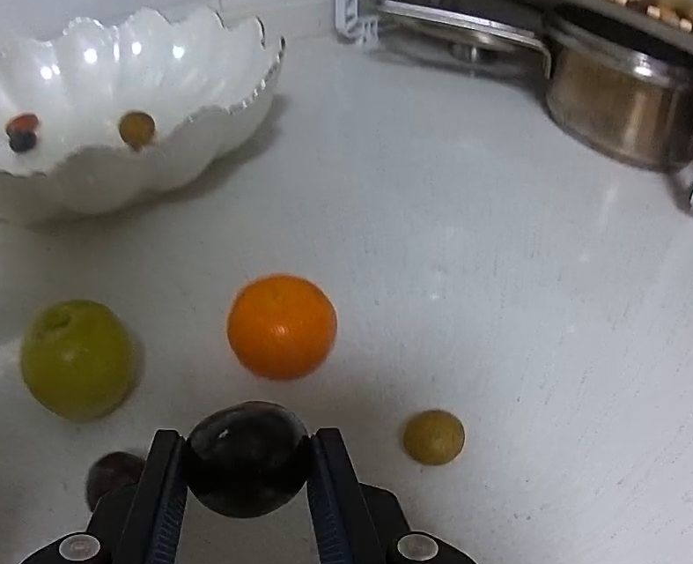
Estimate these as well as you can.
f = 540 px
The spot at x=592, y=161 lies at roughly 15.6 inches from the camera.
Of the spot at x=681, y=270 and the spot at x=518, y=436, the one farther from the camera is the spot at x=681, y=270.
The actual distance between the spot at x=518, y=436 and the spot at x=681, y=270 is close to 7.4 inches.
